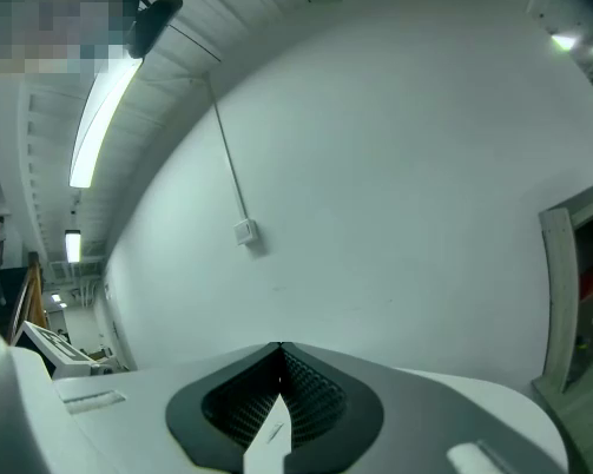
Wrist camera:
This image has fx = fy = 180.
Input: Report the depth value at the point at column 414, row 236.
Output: 0.481 m
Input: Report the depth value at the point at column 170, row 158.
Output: 1.039 m
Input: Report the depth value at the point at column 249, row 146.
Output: 0.737 m
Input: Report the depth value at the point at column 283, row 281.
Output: 0.657 m
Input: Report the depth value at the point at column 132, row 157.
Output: 1.221 m
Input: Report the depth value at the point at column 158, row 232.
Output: 1.085 m
